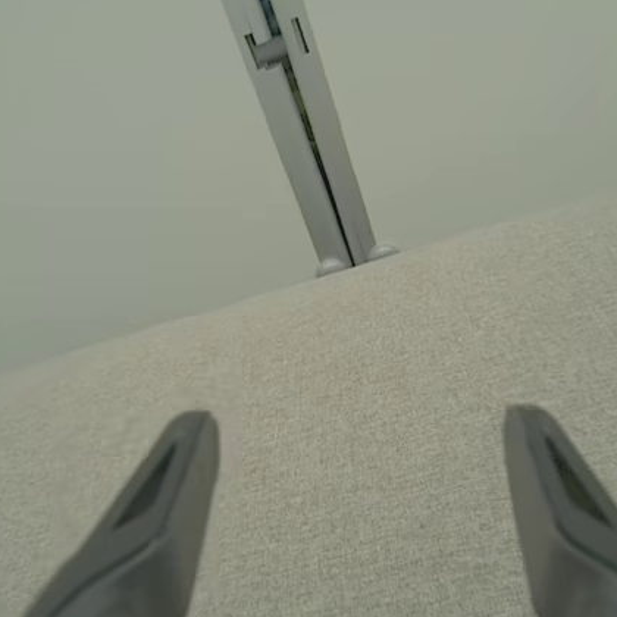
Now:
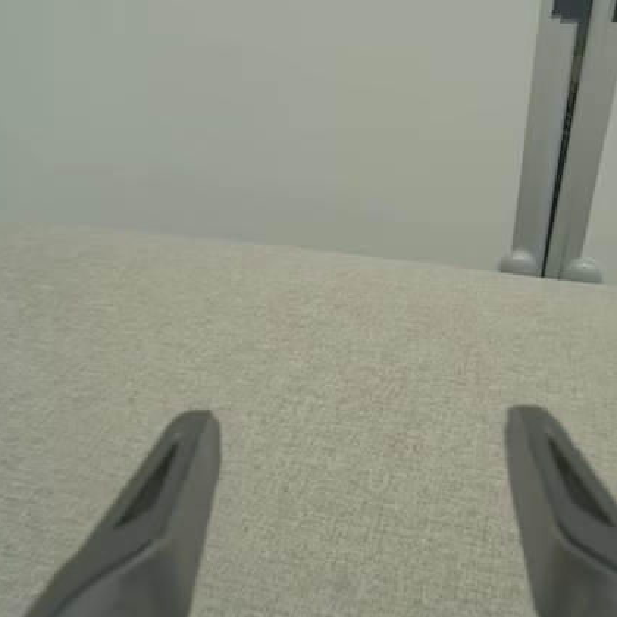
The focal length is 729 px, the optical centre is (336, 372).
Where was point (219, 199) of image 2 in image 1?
[60, 321]
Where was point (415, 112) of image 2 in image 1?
[186, 185]
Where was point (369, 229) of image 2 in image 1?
[197, 294]
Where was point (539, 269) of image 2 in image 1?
[349, 264]
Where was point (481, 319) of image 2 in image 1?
[253, 332]
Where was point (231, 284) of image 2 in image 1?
[60, 388]
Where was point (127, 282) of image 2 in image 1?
out of view
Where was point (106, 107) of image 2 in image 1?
out of view
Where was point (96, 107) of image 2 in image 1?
out of view
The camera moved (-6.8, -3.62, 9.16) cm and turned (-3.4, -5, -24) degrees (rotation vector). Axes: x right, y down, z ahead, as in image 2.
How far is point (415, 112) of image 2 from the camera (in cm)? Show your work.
Same point in image 1: (186, 185)
Lens distortion: small
With the camera's turn undone = (186, 185) rotated by (3.4, 5, 24) degrees = (346, 109)
Shift in x = 346 − 415 = -69 px
Pixels from centre = 346 − 336 = 10 px
Depth = (focal length × move right − pixels from centre × move ahead) ÷ shift = (729 × (-6.8) − 10 × 9.16) ÷ (-69) = (-4957.2 − 91.6) ÷ (-69) = -5048.8 ÷ (-69) = 73.2 cm
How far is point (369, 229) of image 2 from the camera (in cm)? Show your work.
Same point in image 1: (197, 294)
Lens distortion: small
With the camera's turn undone = (197, 294) rotated by (3.4, 5, 24) degrees = (312, 215)
Shift in x = 312 − 369 = -57 px
Pixels from centre = 312 − 336 = -24 px
Depth = (focal length × move right − pixels from centre × move ahead) ÷ shift = (729 × (-6.8) − (-24) × 9.16) ÷ (-57) = (-4957.2 − (-219.84)) ÷ (-57) = -4737.36 ÷ (-57) = 83.1 cm
